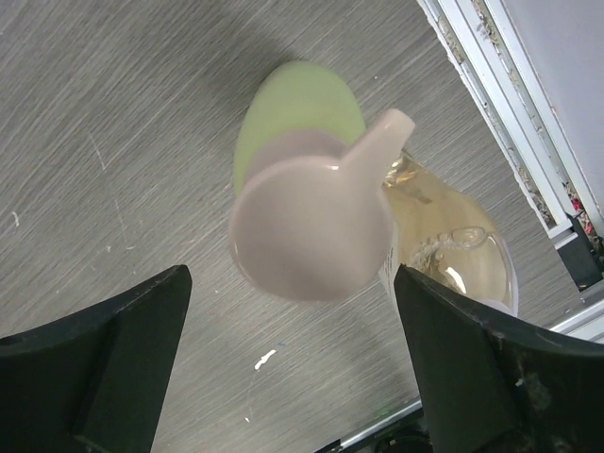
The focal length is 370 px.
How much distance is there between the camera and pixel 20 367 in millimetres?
62

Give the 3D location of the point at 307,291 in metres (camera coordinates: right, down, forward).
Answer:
(0.003, 0.018, 0.112)

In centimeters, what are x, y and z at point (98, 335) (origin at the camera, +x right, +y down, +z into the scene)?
(-4.6, 2.4, 8.6)

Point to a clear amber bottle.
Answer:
(462,245)

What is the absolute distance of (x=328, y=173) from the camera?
98 mm

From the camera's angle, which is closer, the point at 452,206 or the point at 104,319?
the point at 104,319

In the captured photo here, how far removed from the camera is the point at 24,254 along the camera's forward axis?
0.997 ft

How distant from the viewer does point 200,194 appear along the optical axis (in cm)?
28.8

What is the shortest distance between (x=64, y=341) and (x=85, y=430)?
0.02 m

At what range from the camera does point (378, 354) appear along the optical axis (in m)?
0.37

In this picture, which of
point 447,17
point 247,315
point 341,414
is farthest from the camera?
point 341,414

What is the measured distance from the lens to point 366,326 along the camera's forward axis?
354mm

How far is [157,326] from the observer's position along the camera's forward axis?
0.12 meters

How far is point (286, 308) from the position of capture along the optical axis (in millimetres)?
340

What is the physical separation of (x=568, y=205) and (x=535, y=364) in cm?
38.0

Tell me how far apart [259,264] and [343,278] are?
1.00 inches

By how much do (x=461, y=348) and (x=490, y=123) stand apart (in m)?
0.27

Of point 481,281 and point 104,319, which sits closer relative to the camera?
point 104,319
